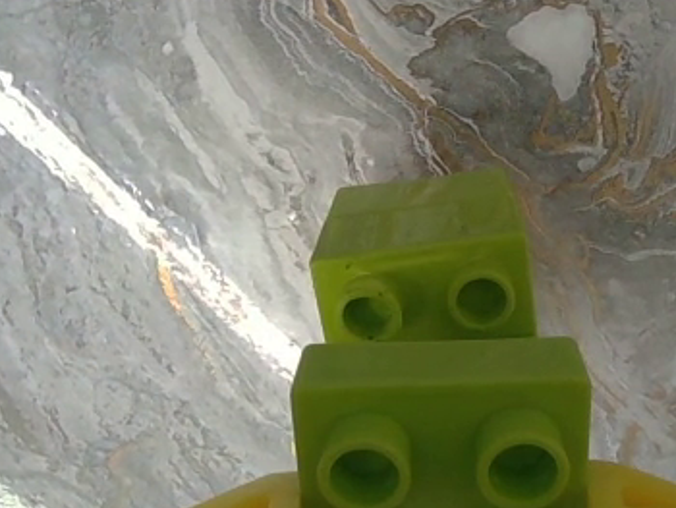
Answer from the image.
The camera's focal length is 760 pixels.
Is the spot at <541, 236> nearer to the point the photo was taken from than the spot at <553, 445>?

no

between the spot at <410, 159> and the spot at <49, 366> which is further from camera

That's the spot at <49, 366>.

How far does the camera sit from the spot at <615, 157>?

I'd say 6.8 inches.

I'd like the distance from the camera to the spot at <553, 41>.

Maybe 6.5 inches.

What's the distance to the spot at <308, 331> from the camera position?

7.8 inches, roughly.

Taking depth into account, what's the distance between the spot at <308, 331> and the spot at <615, 157>?

Roughly 3.5 inches.

Please give distance of the spot at <49, 366> from the spot at <553, 445>.

The distance is about 6.7 inches.

